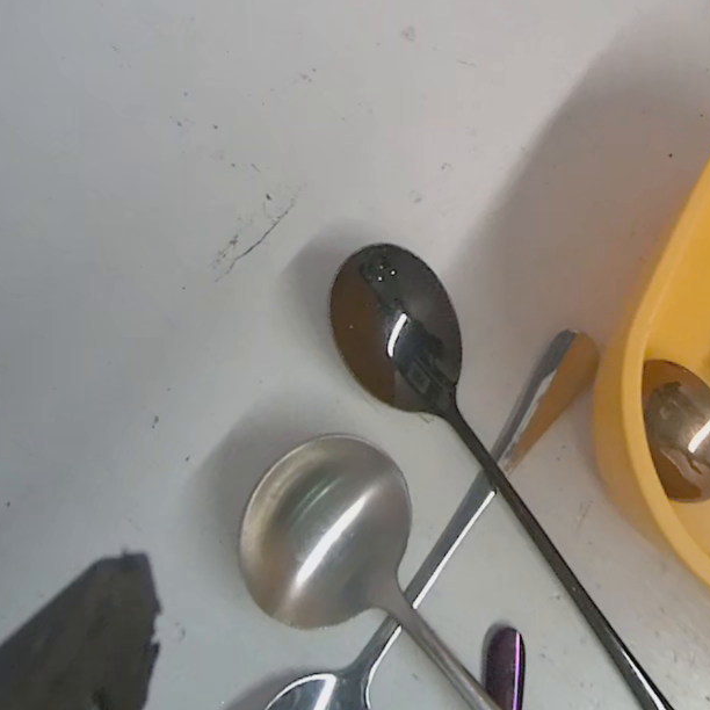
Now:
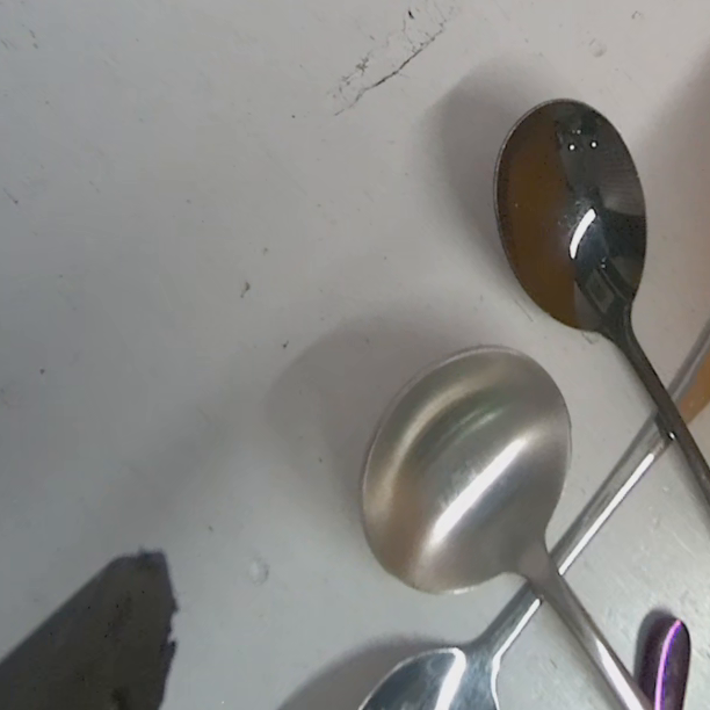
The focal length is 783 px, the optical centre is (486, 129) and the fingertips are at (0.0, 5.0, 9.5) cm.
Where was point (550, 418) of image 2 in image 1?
[381, 481]
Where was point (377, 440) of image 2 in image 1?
[246, 516]
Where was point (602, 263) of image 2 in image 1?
[419, 359]
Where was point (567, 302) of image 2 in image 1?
[392, 392]
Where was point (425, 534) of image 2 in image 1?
[289, 583]
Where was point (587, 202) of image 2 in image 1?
[397, 315]
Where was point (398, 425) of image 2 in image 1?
[259, 503]
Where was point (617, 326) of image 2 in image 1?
[439, 405]
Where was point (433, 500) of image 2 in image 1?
[293, 557]
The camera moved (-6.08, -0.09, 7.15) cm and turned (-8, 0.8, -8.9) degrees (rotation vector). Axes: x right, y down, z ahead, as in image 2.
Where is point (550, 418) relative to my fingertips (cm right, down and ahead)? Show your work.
Match in image 1: (381, 481)
Lens distortion: small
Corrected for the turn = (381, 481) rotated by (8, -0.8, 8.9) degrees = (333, 338)
Shift in x = 333 − 550 = -217 px
Pixels from centre = 333 − 486 = -153 px
Depth = (focal length × move right − pixels from centre × move ahead) / shift = (783 × (-6.08) − (-153) × 7.15) / (-217) = (-4760.64 − (-1093.95)) / (-217) = -3666.69 / (-217) = 16.9 cm
Right of the camera ≈ 1.3 cm
Down from the camera ≈ 5.8 cm
Offset = (right, down, depth) − fingertips = (1.3, 5.8, 16.9) − (0.0, 5.0, 9.5) = (1.3, 0.8, 7.4) cm
If I closed now, would that point be between the fingertips? no
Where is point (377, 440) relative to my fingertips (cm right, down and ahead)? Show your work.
Match in image 1: (246, 516)
Lens distortion: small
Corrected for the turn = (246, 516) rotated by (8, -0.8, 8.9) degrees = (201, 350)
Shift in x = 201 − 377 = -176 px
Pixels from centre = 201 − 486 = -285 px
Depth = (focal length × move right − pixels from centre × move ahead) / shift = (783 × (-6.08) − (-285) × 7.15) / (-176) = (-4760.64 − (-2037.75)) / (-176) = -2722.89 / (-176) = 15.5 cm
Right of the camera ≈ -2.2 cm
Down from the camera ≈ 5.8 cm
Offset = (right, down, depth) − fingertips = (-2.2, 5.8, 15.5) − (0.0, 5.0, 9.5) = (-2.2, 0.8, 6.0) cm
If I closed now, would that point be between the fingertips? no
